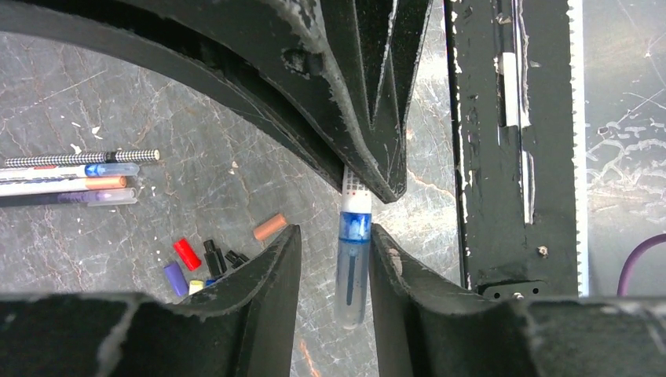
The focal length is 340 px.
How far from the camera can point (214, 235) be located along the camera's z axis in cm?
32.1

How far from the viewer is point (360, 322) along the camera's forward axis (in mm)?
124

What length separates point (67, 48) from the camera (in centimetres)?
29.9

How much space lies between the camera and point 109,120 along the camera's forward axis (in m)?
0.306

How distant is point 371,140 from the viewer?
105 millimetres

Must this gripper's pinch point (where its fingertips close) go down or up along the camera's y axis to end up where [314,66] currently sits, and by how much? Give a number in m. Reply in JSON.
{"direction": "up", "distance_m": 0.044}

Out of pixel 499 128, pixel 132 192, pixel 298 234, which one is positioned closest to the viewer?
pixel 298 234

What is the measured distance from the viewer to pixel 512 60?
1.058 ft

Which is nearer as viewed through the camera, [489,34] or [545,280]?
[489,34]

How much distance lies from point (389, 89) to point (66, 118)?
1.073 feet

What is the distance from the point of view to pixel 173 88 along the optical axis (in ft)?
1.008

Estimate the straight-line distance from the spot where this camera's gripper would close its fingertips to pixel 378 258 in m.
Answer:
0.040

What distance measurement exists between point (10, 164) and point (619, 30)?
0.577m

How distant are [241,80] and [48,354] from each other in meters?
0.068

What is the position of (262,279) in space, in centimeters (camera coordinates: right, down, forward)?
(-2.0, 2.3, 8.8)

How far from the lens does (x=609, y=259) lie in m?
0.345

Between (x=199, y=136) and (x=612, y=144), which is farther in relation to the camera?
(x=612, y=144)

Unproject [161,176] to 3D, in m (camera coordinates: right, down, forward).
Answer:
(-0.164, -0.012, 0.314)

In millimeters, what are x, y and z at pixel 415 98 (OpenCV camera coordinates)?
(74, -86, 321)

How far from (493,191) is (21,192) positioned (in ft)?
1.432

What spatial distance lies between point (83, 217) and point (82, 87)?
0.388ft

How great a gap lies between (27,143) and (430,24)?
384 millimetres

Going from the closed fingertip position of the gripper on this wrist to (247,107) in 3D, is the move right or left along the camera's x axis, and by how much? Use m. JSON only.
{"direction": "left", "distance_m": 0.023}

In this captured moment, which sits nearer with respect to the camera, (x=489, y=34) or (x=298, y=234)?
(x=298, y=234)

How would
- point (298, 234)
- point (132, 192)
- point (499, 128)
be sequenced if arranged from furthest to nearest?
point (499, 128) > point (132, 192) > point (298, 234)

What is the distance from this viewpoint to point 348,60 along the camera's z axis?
79mm

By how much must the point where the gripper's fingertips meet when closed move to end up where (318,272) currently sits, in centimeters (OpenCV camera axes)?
(-1.7, 6.2, 18.2)
